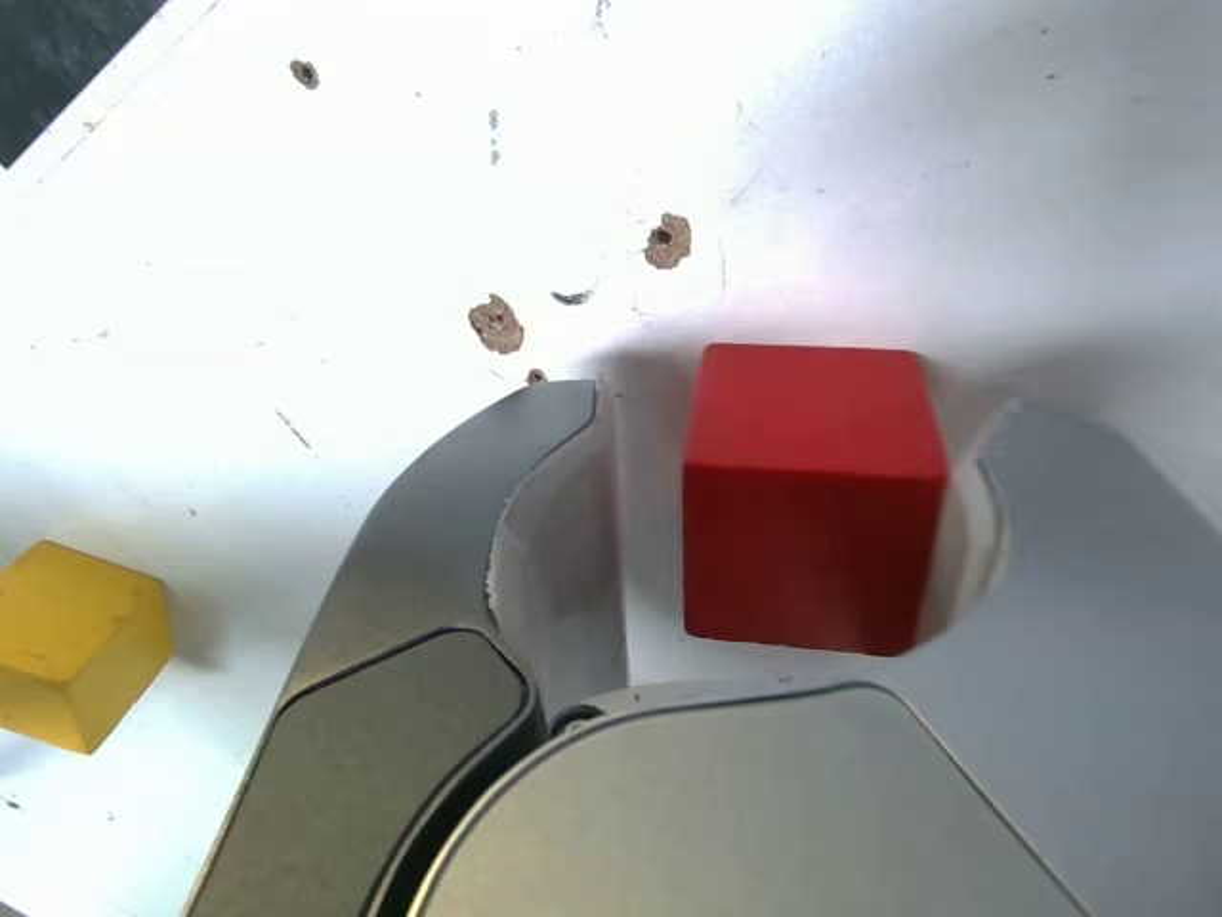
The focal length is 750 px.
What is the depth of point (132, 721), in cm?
28.7
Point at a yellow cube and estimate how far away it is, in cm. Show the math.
Location: (77, 642)
Edge pixels: (86, 554), (86, 753)
Size in the image = 753 − 554 = 199 px
True size ≈ 5.8 cm
Distance = focal length × true size ÷ size in the image = 750 × 5.8 ÷ 199 = 21.9 cm
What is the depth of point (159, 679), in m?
0.264
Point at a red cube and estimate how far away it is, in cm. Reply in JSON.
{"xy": [812, 488], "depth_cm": 10.6}
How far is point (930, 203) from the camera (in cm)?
12.2
